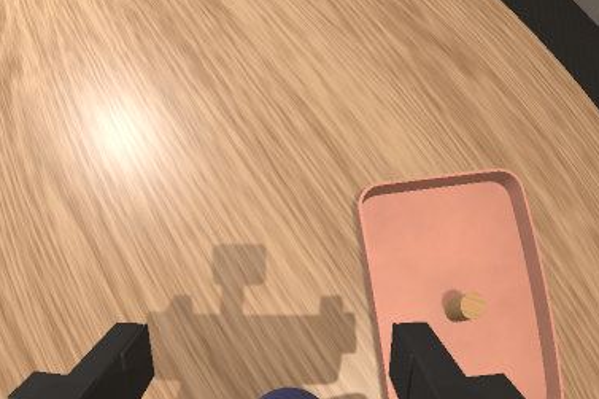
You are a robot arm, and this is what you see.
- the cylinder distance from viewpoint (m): 0.304
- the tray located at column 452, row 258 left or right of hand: right
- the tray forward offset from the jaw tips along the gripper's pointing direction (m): 0.193
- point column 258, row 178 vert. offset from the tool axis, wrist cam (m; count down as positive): -0.049
